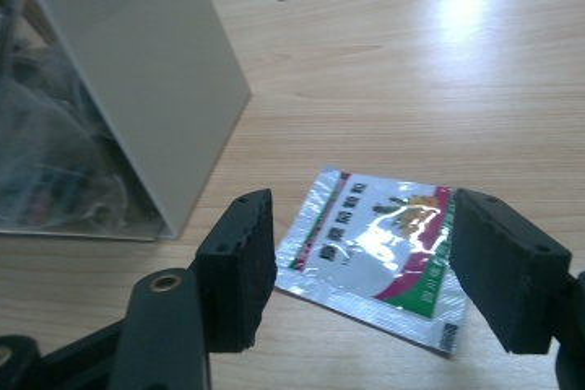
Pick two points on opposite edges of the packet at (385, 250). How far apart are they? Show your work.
Real size ≈ 6.8 cm
Endpoints: (358, 319), (413, 182)
Size in the image = √((413 - 358)² + (319 - 182)²) = 148 px
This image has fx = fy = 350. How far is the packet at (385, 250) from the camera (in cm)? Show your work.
Distance from the camera = focal length × real size / size in the image = 350 × 6.8 / 148 = 16.1 cm
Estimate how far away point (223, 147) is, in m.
0.228
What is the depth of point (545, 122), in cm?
18.8
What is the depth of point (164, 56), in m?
0.178
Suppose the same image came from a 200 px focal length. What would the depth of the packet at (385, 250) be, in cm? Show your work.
Distance from the camera = focal length × real size / size in the image = 200 × 6.8 / 148 = 9.2 cm
